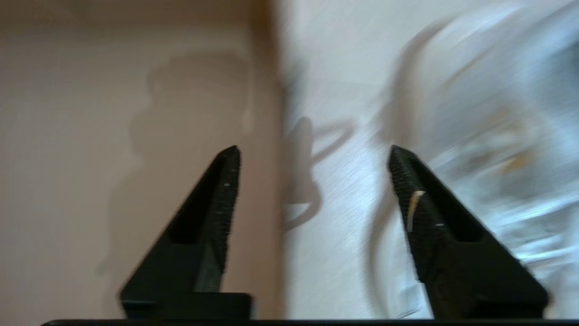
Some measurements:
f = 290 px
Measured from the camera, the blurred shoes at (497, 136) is 25.4 centimetres away.
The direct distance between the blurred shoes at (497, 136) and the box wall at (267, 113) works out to 20.1 centimetres.
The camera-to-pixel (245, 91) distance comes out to 24.9 centimetres.
